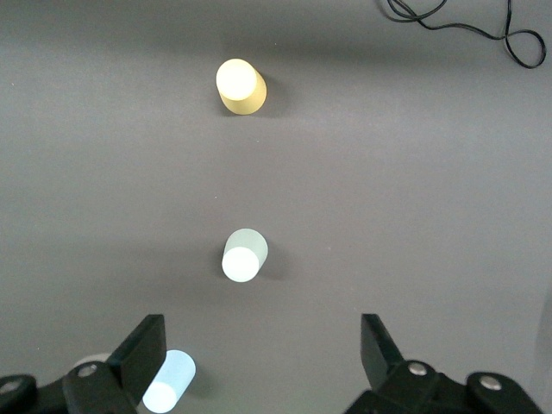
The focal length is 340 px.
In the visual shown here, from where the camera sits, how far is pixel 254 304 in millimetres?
605

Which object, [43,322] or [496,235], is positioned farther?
[43,322]

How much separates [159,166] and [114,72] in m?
0.170

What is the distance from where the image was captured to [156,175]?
1.877 ft

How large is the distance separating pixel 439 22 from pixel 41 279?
2.669 feet

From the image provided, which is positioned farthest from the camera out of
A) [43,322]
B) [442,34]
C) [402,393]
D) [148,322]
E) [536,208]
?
[43,322]

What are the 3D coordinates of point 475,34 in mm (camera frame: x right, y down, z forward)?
(317, -280, 530)

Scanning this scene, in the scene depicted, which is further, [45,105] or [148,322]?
[45,105]

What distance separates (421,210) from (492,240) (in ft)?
0.458

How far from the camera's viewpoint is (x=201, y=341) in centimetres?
61.7

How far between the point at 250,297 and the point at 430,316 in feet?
1.079

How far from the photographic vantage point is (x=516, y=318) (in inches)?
23.61

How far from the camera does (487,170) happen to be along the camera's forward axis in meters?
0.561

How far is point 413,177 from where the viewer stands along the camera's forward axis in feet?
1.853

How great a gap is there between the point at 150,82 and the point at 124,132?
9.4cm

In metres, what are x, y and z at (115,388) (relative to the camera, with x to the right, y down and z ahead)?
(-0.048, 0.053, 0.097)

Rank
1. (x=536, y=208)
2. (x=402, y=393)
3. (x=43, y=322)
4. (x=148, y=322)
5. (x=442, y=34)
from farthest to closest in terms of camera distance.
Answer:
(x=43, y=322), (x=536, y=208), (x=442, y=34), (x=148, y=322), (x=402, y=393)

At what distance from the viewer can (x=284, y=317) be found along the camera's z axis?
0.607 m

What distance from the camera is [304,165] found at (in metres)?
0.565

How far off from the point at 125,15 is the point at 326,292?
57.4 centimetres

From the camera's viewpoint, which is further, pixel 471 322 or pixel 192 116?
pixel 471 322

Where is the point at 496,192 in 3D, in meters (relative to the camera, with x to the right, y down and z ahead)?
(0.373, -0.027, 0.566)

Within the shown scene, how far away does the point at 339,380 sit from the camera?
24.59 inches
